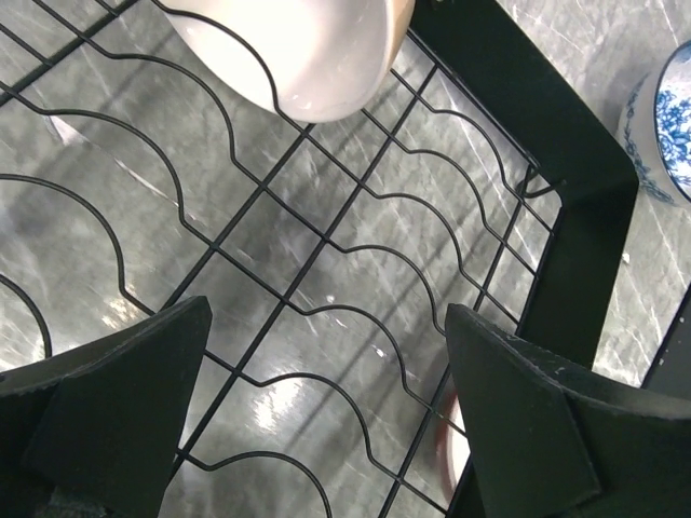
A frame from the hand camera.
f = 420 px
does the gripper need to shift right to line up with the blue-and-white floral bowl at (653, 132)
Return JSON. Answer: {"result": true}
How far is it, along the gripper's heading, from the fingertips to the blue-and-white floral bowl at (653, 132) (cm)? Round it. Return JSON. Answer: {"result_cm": 16}
